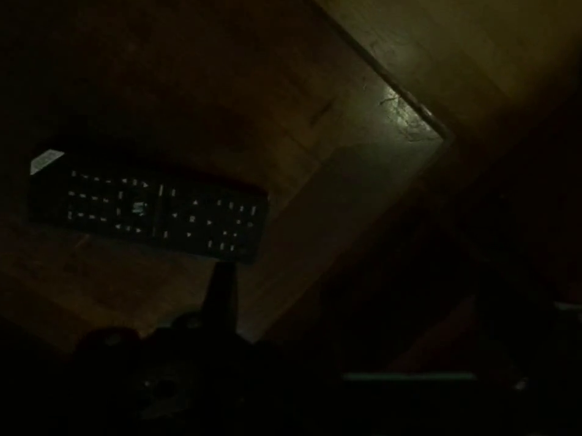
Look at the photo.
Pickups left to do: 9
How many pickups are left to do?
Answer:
There are 9 pickups left to do.
depth of the remote at pixel (151, 198)
Roughly is fine.
Answer:
30 cm
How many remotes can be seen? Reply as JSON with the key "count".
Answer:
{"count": 1}
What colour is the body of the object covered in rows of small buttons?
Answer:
Black
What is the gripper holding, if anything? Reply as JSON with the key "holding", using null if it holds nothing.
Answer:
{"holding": null}
Tell me the distance from the camera to the spot at (199, 118). Roughly is fine.
Answer:
31 cm
How far off is the spot at (197, 79) from whoever took this picture? Roughly is fine.
Answer:
30 cm
